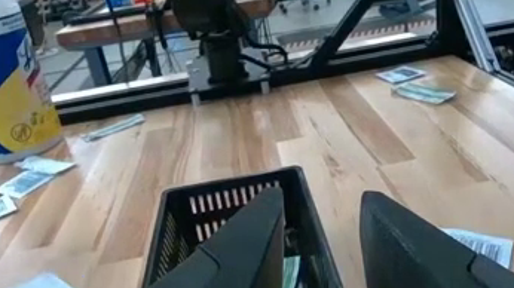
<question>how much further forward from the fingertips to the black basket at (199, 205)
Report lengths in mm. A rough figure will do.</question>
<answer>246</answer>
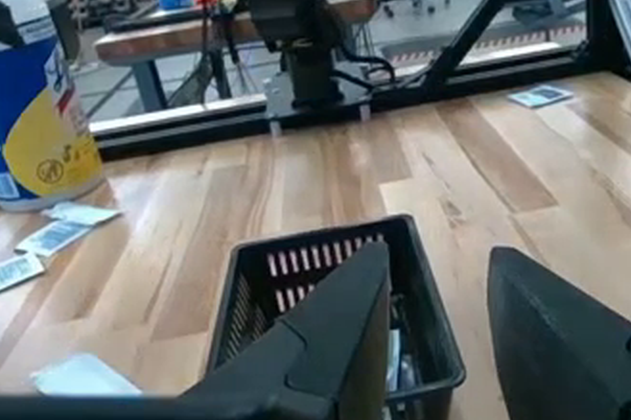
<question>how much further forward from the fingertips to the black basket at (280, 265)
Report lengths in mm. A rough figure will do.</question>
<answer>246</answer>
